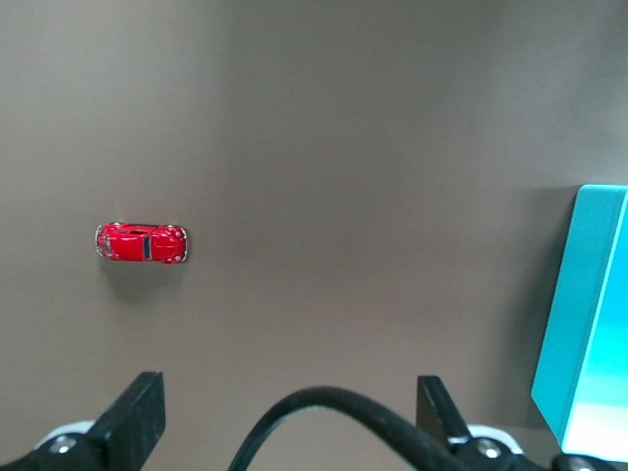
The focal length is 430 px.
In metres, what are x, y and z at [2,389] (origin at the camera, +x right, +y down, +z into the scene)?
(-0.395, 0.195, 0.554)

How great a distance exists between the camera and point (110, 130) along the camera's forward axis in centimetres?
47.9

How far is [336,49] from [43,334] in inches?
19.17

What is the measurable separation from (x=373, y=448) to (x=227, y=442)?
0.188 meters

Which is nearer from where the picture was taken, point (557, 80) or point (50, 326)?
point (557, 80)

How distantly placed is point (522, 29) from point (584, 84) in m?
0.090

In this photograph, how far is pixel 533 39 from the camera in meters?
0.445

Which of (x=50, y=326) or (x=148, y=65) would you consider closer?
(x=148, y=65)

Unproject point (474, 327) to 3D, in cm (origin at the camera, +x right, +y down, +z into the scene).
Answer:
(19.4, 11.1, 51.6)

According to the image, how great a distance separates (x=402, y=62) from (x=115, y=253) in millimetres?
375

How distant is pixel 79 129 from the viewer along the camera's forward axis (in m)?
0.480

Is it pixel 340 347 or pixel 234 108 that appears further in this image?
pixel 340 347

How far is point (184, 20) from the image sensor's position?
0.452 m

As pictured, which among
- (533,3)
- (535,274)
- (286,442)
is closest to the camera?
(533,3)

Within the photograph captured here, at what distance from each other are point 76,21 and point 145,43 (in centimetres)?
7.6

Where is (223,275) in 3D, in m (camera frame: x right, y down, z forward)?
(-0.107, 0.047, 0.511)

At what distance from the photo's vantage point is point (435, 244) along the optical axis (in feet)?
1.624

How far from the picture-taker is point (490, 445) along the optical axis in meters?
0.105

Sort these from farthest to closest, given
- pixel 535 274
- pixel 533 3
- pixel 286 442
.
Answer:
pixel 286 442 > pixel 535 274 > pixel 533 3

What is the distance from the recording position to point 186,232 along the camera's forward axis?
502 mm

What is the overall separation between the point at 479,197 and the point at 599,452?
1.065ft

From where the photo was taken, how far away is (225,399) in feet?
1.795

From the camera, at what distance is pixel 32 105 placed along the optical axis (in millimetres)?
476
